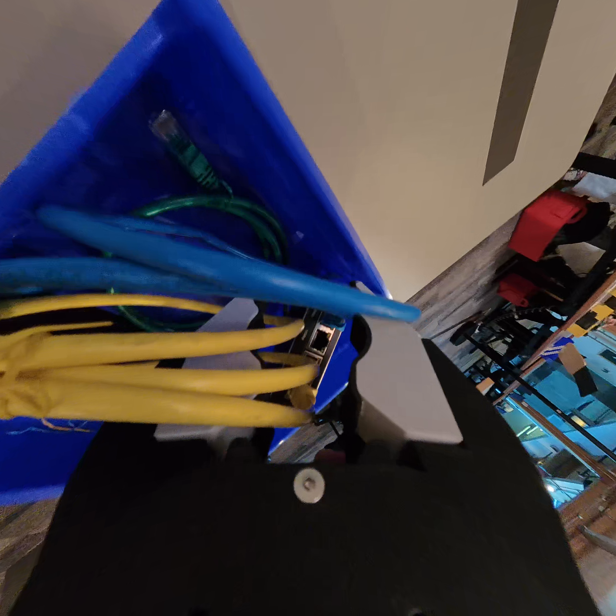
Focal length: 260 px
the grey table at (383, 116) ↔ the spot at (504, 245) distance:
263.8 centimeters
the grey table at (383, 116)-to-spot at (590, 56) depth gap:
6.7 centimeters
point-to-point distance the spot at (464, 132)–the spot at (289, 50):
18.7 centimeters
